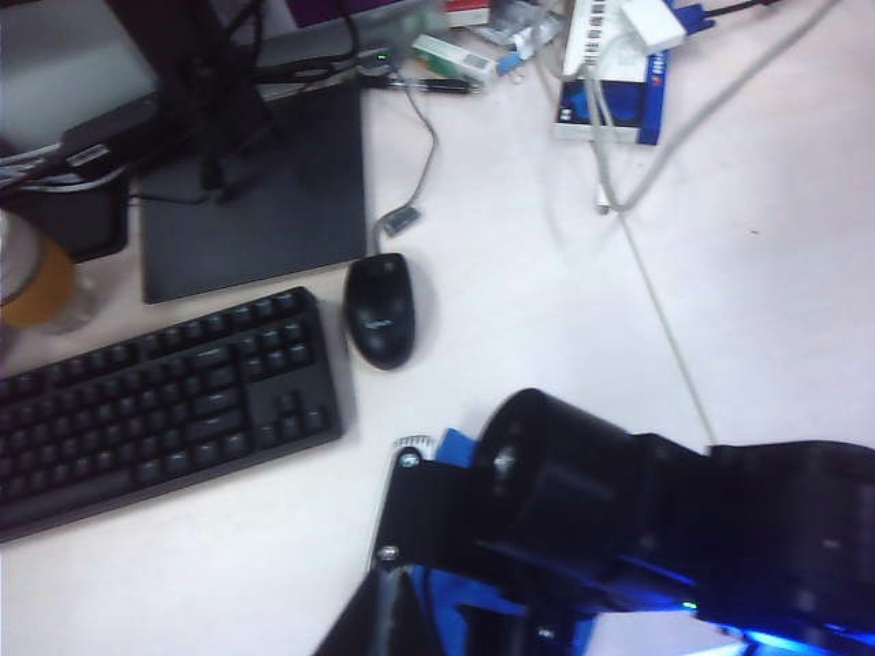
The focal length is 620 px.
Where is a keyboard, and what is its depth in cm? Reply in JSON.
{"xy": [151, 412], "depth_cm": 51.9}
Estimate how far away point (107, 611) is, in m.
0.49
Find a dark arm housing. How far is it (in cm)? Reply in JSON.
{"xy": [641, 520], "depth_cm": 20.4}
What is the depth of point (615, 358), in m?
0.51
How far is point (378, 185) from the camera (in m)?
0.62
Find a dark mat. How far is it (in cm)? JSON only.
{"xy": [259, 192], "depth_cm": 62.6}
